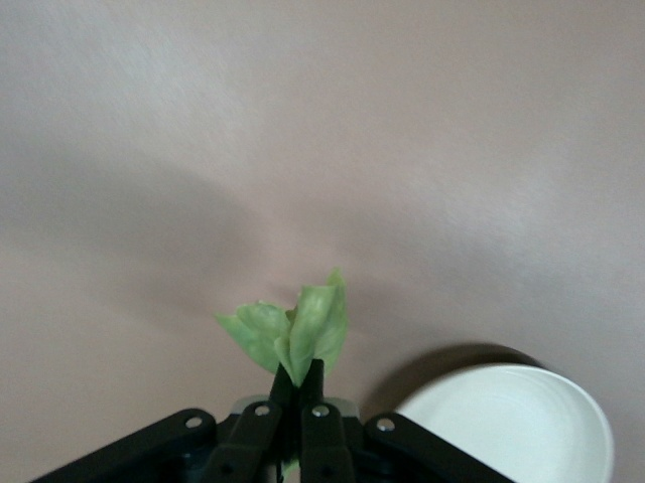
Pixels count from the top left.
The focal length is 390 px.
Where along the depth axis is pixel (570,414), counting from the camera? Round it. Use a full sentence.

Pixel (570,414) appears at a camera distance of 12 inches.

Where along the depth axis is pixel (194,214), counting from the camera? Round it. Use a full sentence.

Pixel (194,214) appears at a camera distance of 10 inches.

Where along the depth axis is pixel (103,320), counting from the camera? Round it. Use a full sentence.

Pixel (103,320) appears at a camera distance of 11 inches.

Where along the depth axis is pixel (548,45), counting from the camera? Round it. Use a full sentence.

Pixel (548,45) appears at a camera distance of 10 inches.

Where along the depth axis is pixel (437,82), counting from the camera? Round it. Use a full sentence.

Pixel (437,82) appears at a camera distance of 10 inches.

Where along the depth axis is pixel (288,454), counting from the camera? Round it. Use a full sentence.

Pixel (288,454) appears at a camera distance of 5 inches.

